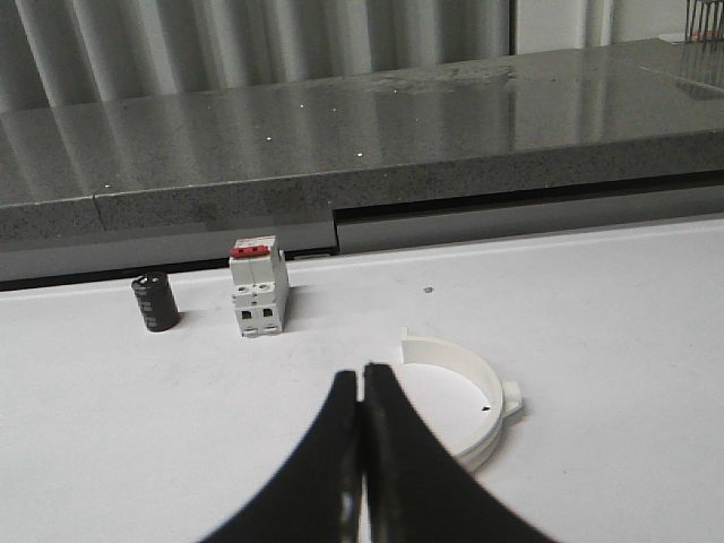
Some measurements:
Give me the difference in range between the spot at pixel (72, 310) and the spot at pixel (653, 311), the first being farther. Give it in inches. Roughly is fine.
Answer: The spot at pixel (72, 310) is farther by 4 inches.
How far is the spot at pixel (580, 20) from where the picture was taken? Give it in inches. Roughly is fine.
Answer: Around 41 inches.
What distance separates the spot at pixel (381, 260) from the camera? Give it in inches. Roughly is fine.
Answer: It's roughly 23 inches from the lens.
